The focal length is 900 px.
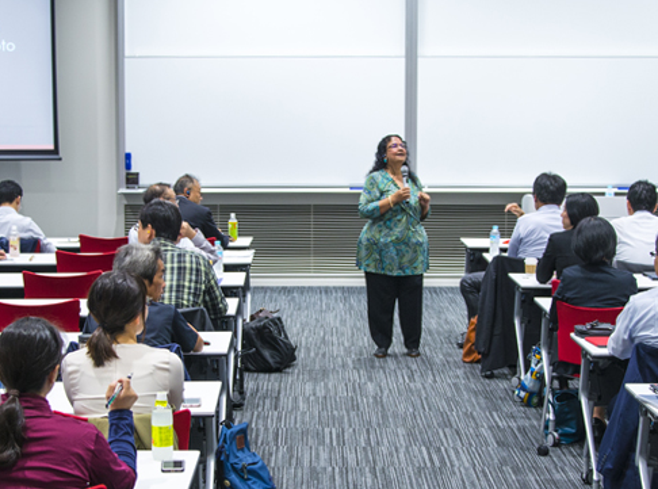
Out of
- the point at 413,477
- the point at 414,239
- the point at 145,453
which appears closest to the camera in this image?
the point at 145,453

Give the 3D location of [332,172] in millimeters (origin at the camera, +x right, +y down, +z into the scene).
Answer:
(34, -717, 9115)

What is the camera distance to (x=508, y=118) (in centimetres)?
900

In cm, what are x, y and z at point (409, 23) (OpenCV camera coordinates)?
(78, -214, 892)

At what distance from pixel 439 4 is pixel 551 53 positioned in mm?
1212

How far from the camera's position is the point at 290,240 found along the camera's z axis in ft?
30.2

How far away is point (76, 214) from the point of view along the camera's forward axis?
9.05 meters

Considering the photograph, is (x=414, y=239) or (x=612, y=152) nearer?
(x=414, y=239)

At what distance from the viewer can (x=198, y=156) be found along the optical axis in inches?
356

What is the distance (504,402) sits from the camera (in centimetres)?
542

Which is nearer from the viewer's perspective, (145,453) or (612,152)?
(145,453)

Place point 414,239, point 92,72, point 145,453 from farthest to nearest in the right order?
point 92,72 > point 414,239 > point 145,453

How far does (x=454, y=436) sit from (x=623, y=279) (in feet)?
4.00

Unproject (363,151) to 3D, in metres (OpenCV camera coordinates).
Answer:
(0.34, -0.93, 9.06)

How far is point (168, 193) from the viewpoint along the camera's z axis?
6.40 meters

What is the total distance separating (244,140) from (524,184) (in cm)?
284

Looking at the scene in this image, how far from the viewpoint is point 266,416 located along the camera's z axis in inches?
204

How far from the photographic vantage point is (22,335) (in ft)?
7.13

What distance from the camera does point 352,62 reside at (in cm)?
897

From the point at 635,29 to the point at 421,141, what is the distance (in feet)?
7.77

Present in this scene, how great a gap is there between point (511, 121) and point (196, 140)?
3.11 meters

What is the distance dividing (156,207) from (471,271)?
3.44 metres

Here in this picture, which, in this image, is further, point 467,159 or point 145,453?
point 467,159
